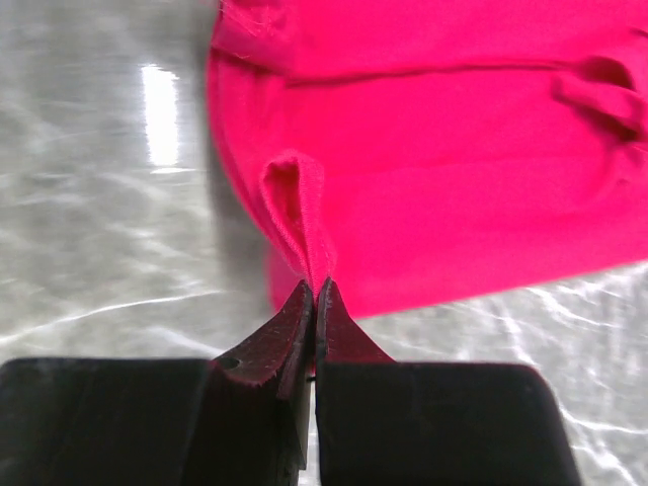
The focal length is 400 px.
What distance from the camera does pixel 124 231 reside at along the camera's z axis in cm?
24.0

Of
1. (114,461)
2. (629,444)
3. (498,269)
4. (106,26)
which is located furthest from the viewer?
(629,444)

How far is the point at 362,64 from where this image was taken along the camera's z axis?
0.24 m

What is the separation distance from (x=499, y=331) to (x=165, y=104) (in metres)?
0.27

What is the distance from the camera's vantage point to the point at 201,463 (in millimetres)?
33

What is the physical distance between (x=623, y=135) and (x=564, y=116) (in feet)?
0.14

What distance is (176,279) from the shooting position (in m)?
0.25

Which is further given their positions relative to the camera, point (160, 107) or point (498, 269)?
point (498, 269)

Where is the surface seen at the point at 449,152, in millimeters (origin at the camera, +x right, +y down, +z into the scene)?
(76, -58, 258)

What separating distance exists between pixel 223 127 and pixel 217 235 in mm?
68

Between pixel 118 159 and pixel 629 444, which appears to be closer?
pixel 118 159

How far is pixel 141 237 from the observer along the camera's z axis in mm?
242

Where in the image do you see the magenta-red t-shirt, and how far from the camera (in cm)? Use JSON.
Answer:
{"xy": [456, 152], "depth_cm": 25.9}

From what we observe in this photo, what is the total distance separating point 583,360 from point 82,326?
34.8 cm

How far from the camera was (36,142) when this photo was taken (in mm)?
229

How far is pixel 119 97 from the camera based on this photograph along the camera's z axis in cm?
23.2

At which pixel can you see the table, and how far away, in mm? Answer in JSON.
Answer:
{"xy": [102, 203], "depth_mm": 237}

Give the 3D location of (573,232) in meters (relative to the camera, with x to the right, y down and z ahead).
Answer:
(0.167, -0.006, 0.272)

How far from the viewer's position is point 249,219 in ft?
0.82
